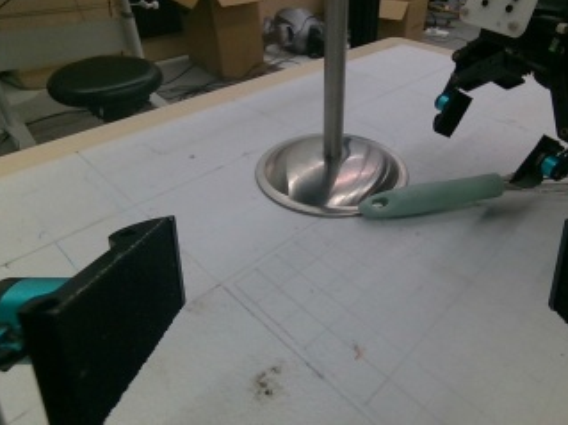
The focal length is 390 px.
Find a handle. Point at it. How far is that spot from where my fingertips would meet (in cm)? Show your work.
Where the fingertips would meet: pixel (360, 237), depth ≈ 11.4 cm
Handle: pixel (431, 198), depth ≈ 32.9 cm
Forward = object depth - fingertip depth = 32.9 - 11.4 = 21.5 cm
Right of the fingertips ≈ 7.9 cm
Down from the fingertips ≈ -1.9 cm
Straight-line distance = √(forward² + right² + down²) = √(21.5² + 7.9² + (-1.9)²) = 23.0 cm
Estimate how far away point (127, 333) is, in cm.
6.9
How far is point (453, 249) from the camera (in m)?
0.307
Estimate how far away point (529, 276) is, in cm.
28.8
